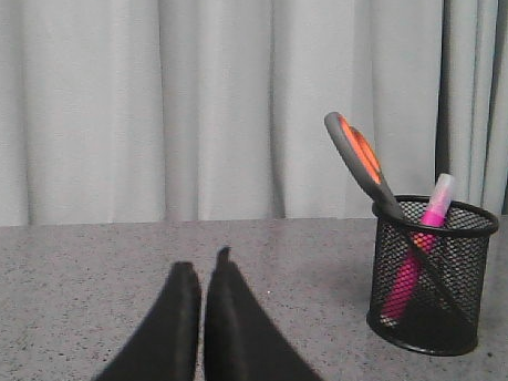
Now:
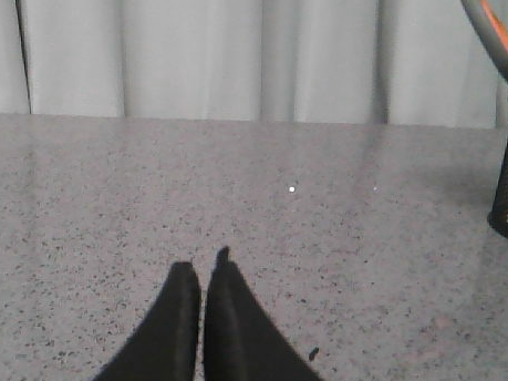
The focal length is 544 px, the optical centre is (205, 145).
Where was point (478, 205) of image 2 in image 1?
[359, 304]
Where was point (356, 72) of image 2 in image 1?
[253, 171]
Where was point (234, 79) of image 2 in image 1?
[138, 183]
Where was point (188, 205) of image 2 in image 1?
[87, 326]
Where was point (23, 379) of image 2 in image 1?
out of view
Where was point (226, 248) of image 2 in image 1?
hidden
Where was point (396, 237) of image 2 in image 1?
hidden
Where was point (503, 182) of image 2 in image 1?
[374, 284]
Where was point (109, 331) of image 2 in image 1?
out of view
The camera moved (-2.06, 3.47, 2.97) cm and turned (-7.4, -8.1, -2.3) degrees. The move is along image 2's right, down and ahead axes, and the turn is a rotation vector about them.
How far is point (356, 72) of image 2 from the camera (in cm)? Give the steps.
In image 1: (253, 171)
Lens distortion: small
With the camera's turn undone = (253, 171) rotated by (7.4, 8.1, 2.3) degrees = (333, 104)
Shift in y = 104 - 72 = 32 px
Pixels from centre = 104 - 145 = -41 px
Depth = (focal length * move down - pixels from centre * move ahead) / shift = (544 * 3.47 - (-41) * 2.97) / 32 = (1887.68 - (-121.77)) / 32 = 2009.45 / 32 = 62.8 cm
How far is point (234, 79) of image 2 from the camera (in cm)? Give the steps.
In image 1: (138, 183)
Lens distortion: small
With the camera's turn undone = (138, 183) rotated by (7.4, 8.1, 2.3) degrees = (215, 111)
Shift in y = 111 - 79 = 32 px
Pixels from centre = 111 - 145 = -34 px
Depth = (focal length * move down - pixels from centre * move ahead) / shift = (544 * 3.47 - (-34) * 2.97) / 32 = (1887.68 - (-100.98)) / 32 = 1988.66 / 32 = 62.1 cm
